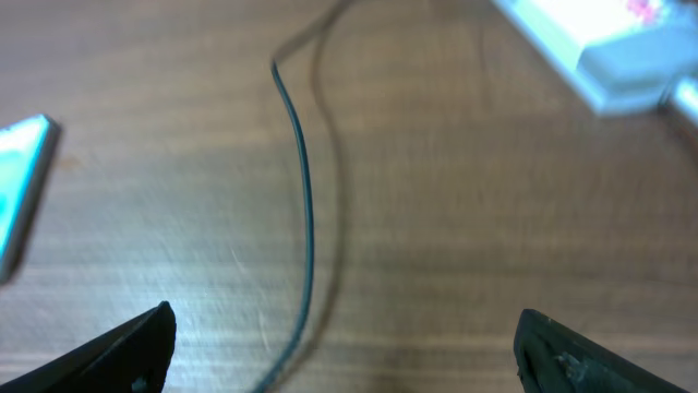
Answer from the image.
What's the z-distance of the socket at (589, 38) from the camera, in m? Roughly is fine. 0.19 meters.
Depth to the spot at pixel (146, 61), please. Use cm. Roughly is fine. 32 centimeters.
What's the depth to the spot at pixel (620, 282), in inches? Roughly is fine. 5 inches.
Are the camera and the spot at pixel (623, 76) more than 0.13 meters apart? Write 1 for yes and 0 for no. 1
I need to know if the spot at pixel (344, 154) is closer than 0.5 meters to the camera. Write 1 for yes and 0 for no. 1
